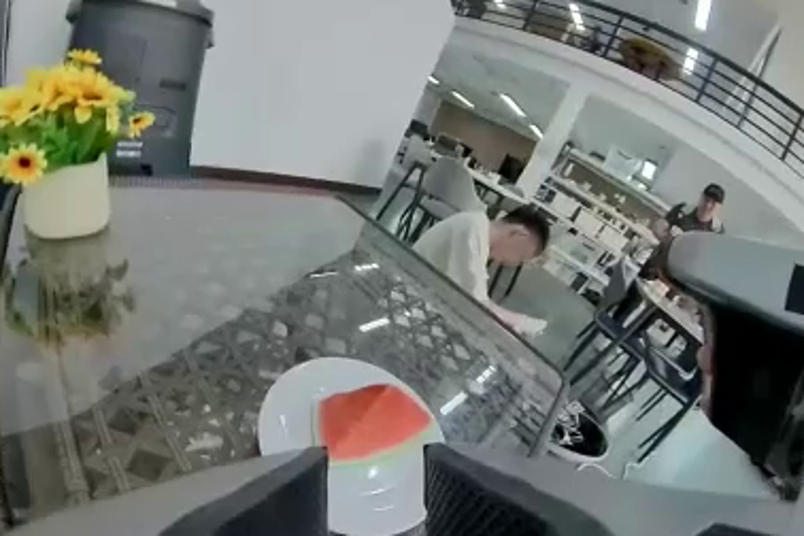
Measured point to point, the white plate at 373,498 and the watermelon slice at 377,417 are 61 mm apart.
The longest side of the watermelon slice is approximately 71 mm.
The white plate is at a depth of 202 mm.
